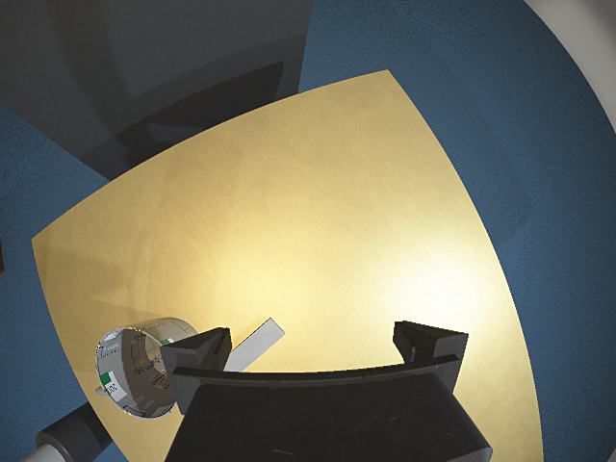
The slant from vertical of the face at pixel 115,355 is 2°.
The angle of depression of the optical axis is 78°.
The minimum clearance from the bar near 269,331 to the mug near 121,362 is 1.1 cm.
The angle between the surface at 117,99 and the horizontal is 90°.
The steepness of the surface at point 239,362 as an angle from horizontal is 0°.
